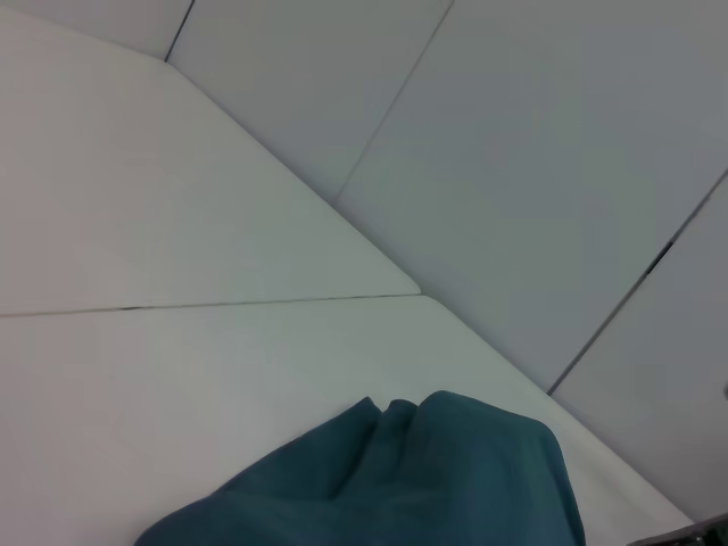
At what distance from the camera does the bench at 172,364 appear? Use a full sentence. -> The camera sees the bench at 172,364 at a depth of 17.6 inches.
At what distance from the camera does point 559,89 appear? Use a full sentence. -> The camera sees point 559,89 at a depth of 31.3 inches.
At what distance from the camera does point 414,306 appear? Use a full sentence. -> The camera sees point 414,306 at a depth of 31.8 inches.
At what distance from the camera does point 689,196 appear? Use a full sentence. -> The camera sees point 689,196 at a depth of 28.5 inches.
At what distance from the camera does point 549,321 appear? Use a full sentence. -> The camera sees point 549,321 at a depth of 31.7 inches.
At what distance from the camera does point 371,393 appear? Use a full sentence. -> The camera sees point 371,393 at a depth of 22.3 inches.
